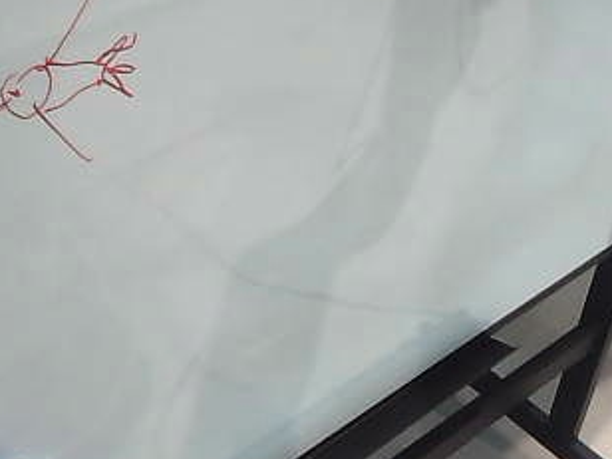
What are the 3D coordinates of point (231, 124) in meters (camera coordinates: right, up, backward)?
(-0.045, 0.064, -0.541)

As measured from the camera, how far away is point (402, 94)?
65.1cm

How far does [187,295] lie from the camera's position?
59.7 centimetres

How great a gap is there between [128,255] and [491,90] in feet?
1.145

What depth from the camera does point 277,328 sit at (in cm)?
69.5

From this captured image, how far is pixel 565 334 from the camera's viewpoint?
4.054ft

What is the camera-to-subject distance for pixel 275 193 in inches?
23.95

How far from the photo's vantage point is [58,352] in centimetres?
53.8

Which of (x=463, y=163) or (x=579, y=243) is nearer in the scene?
(x=463, y=163)

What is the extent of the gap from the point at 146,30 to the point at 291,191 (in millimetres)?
194

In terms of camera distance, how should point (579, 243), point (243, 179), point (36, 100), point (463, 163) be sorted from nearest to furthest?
point (36, 100), point (243, 179), point (463, 163), point (579, 243)

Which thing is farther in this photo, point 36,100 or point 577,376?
point 577,376

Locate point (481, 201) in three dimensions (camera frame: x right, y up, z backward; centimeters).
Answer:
(15.7, 2.6, -82.7)

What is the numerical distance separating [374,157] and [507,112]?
0.539 feet

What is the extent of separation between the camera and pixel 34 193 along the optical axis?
46.2cm

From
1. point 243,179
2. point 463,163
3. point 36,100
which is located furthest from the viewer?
point 463,163

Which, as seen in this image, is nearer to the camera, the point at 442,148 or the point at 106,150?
the point at 106,150

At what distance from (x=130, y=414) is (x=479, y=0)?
0.384m

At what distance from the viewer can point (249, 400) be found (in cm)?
72.0

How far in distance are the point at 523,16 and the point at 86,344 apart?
0.416 m

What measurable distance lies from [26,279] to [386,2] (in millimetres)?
287

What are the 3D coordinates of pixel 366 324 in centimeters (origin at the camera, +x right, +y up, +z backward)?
(5.1, -8.2, -79.3)

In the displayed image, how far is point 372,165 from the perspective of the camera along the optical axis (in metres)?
0.672
